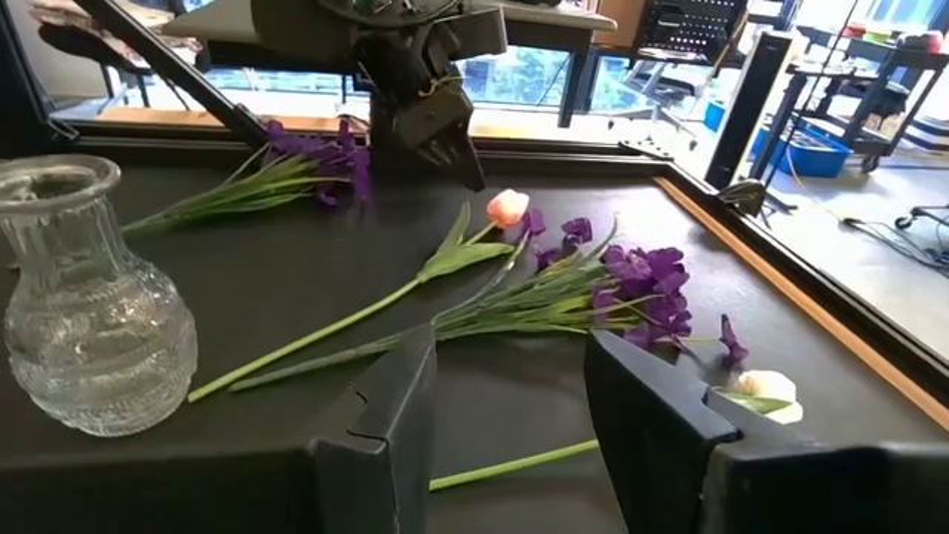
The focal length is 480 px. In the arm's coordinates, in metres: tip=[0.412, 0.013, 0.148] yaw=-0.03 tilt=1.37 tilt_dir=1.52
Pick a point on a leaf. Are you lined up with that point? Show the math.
Leaf: pixel (463, 257)
Spot straight below the gripper: below the image
Error right in the image ≈ -0.013 m
Error up in the image ≈ 0.272 m
Image right, in the arm's axes = (cos(yaw), sin(yaw)) = (cos(-0.03), sin(-0.03)) = (1.000, -0.030)
Image up, in the arm's axes = (-sin(yaw), cos(yaw)) = (0.030, 1.000)
Move = error right × image right + error up × image up = -0.013 × (1.000, -0.030) + 0.272 × (0.030, 1.000) = (-0.005, 0.272) m
New position = tip + move = (0.412, 0.013) + (-0.005, 0.272) = (0.407, 0.285) m
Length of the move = √((-0.005)² + 0.272²) = 0.272 m
Lined up (within 0.02 m)? 0.272 ≥ 0.02, so no
